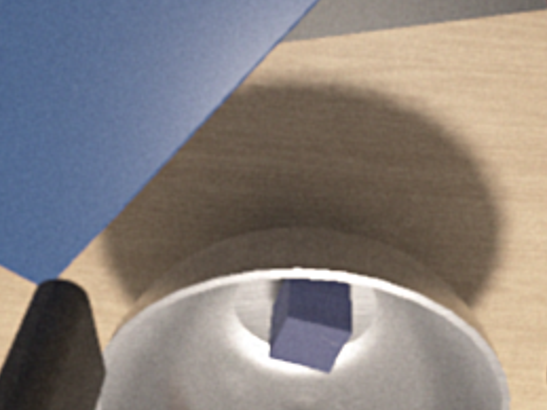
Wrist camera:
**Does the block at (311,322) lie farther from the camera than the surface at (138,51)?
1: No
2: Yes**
2

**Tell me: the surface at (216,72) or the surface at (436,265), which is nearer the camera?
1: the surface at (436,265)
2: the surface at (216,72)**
2

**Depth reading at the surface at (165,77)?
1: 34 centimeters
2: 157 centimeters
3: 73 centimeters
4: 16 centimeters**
4

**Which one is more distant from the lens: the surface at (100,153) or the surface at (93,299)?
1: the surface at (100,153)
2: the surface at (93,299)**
2

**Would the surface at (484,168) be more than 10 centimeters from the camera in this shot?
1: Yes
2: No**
1

